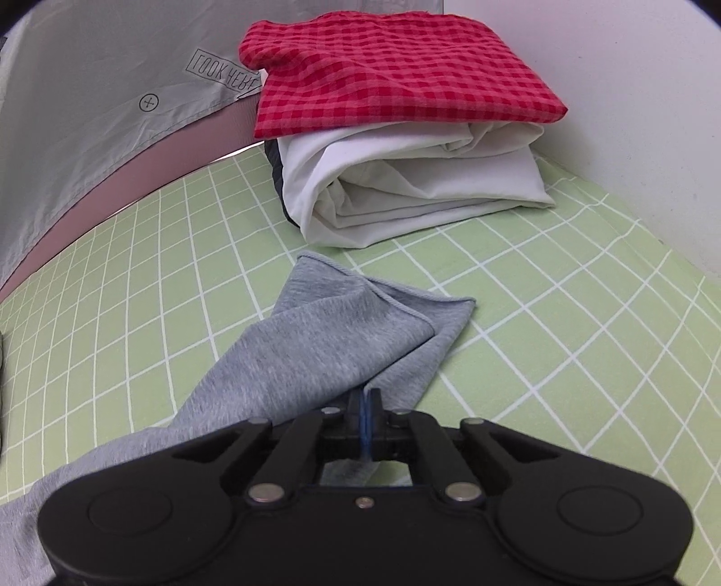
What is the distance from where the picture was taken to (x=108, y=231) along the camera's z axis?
0.34m

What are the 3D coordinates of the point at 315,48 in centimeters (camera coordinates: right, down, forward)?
(-4.5, -22.7, 21.9)

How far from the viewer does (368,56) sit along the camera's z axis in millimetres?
217

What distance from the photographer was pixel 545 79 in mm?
265

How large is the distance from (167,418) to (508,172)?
321 mm

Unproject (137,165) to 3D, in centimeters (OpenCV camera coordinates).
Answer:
(-32.4, -20.9, 35.7)

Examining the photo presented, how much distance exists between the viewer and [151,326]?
0.733 feet

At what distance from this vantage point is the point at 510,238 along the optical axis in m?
0.25

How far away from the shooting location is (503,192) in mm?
251

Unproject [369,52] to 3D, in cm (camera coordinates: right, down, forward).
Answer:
(0.1, -21.9, 22.1)

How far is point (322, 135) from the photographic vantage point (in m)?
0.21

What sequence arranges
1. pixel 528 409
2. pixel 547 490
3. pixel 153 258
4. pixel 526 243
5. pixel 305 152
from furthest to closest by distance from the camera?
1. pixel 153 258
2. pixel 526 243
3. pixel 305 152
4. pixel 528 409
5. pixel 547 490

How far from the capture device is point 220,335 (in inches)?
8.33

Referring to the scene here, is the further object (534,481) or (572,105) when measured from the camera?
(572,105)

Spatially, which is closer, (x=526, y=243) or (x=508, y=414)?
(x=508, y=414)

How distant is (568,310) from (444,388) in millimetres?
106

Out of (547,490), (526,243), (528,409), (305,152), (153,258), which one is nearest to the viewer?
(547,490)

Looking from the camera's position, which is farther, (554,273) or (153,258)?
(153,258)

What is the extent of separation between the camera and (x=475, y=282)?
22.0 centimetres

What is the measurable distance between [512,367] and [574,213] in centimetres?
18.7

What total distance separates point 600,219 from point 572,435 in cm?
21.8

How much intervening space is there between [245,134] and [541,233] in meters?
0.41

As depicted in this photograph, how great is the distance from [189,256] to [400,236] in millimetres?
188
